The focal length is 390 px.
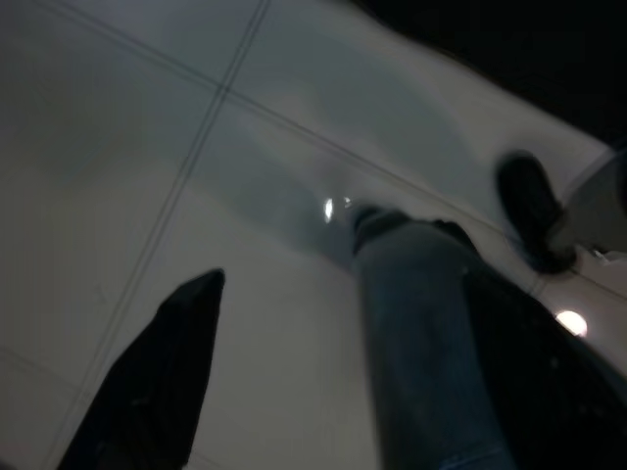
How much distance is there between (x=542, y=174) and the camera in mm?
578

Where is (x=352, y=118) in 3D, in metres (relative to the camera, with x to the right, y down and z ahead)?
(0.058, -0.178, 0.581)

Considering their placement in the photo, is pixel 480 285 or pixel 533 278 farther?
pixel 533 278

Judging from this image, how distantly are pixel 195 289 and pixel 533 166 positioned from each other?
2.017 feet

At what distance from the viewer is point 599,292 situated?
59.9cm

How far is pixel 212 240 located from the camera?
0.616 meters

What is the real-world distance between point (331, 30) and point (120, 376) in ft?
1.969

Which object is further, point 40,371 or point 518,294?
point 40,371

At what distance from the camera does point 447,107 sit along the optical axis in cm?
57.2

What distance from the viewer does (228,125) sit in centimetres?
58.8

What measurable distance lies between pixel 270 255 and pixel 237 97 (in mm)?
245

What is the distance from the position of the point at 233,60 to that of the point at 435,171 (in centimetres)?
34.4

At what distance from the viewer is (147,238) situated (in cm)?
62.5

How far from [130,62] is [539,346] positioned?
0.678 m

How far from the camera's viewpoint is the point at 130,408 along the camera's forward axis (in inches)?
2.55

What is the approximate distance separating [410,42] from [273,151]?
0.254 meters

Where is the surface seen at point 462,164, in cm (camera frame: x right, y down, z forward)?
(21.9, -10.8, 57.2)

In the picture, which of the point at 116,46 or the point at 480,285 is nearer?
the point at 480,285

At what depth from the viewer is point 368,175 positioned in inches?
23.02

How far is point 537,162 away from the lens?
583mm

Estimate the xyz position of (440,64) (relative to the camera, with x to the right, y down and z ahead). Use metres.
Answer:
(0.185, -0.254, 0.566)
